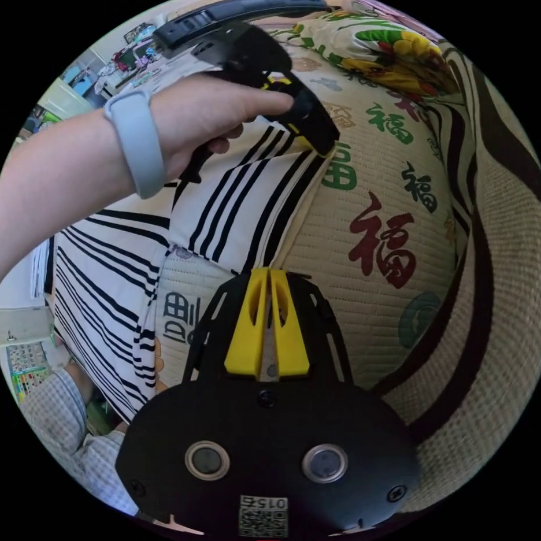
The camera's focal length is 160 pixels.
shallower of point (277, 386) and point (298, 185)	point (277, 386)
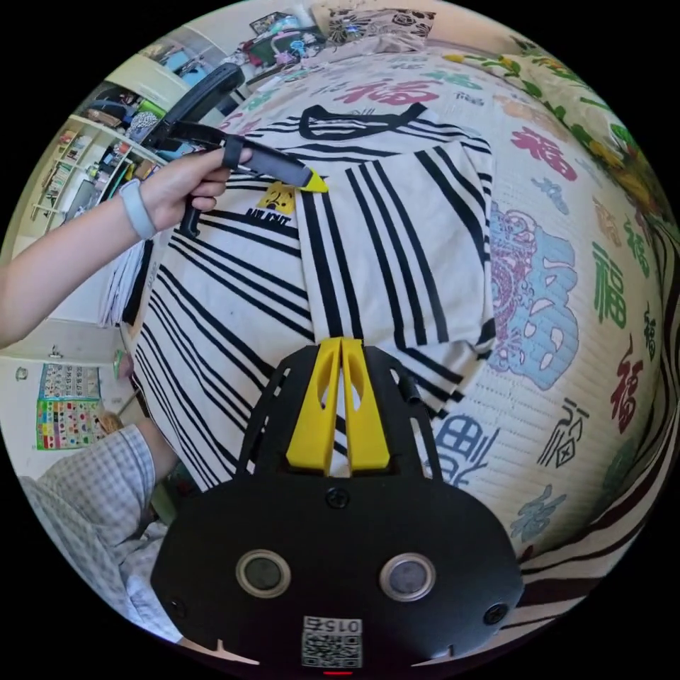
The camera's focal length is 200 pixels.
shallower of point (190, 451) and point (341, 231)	point (341, 231)
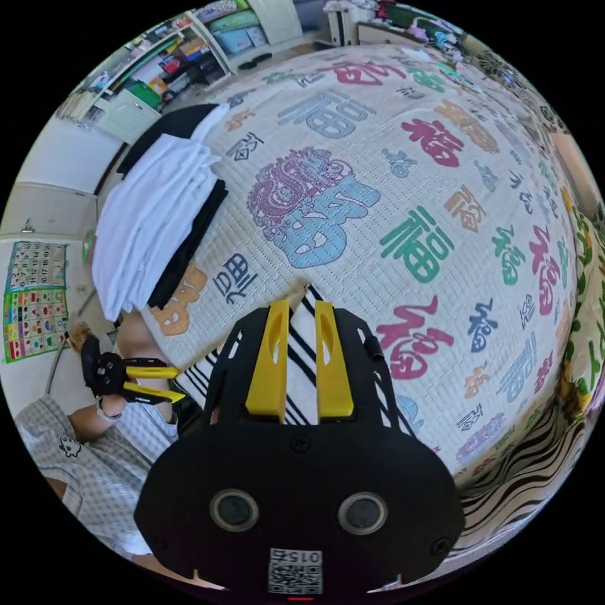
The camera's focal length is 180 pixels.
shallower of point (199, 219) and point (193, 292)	point (199, 219)
